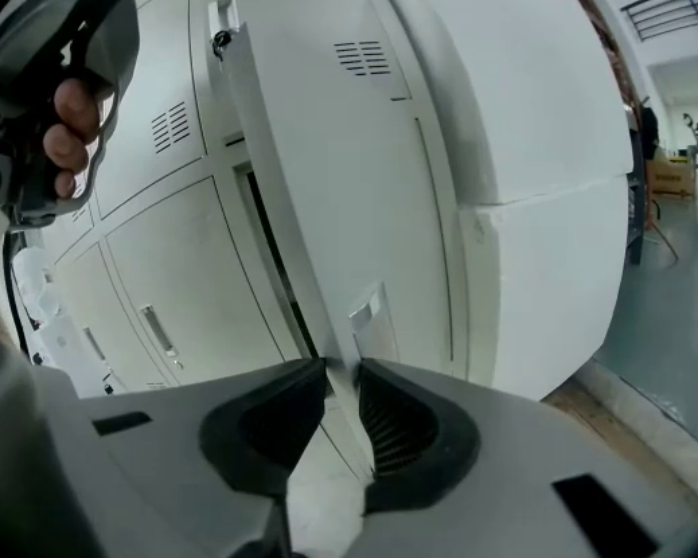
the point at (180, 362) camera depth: 31.8cm
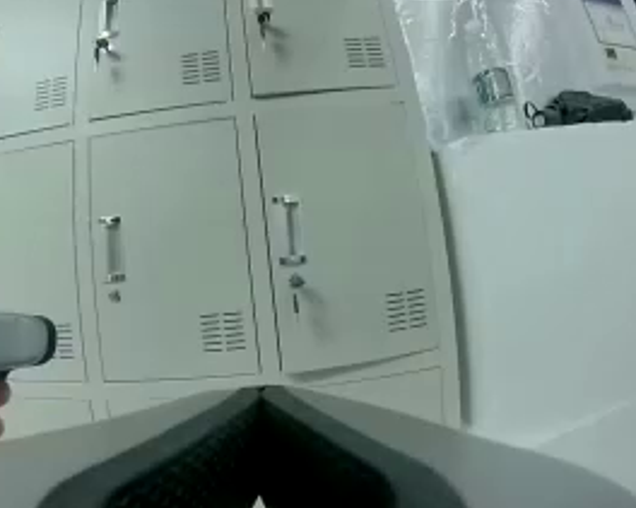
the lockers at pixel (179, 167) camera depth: 54.8cm
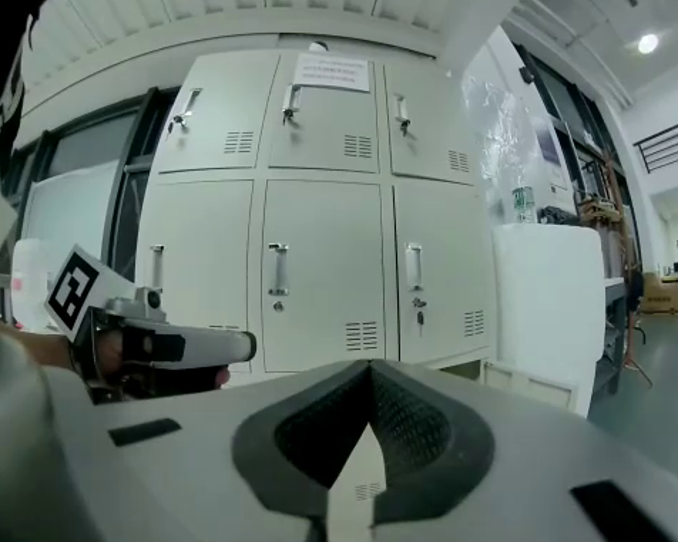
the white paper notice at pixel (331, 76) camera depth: 48.6cm
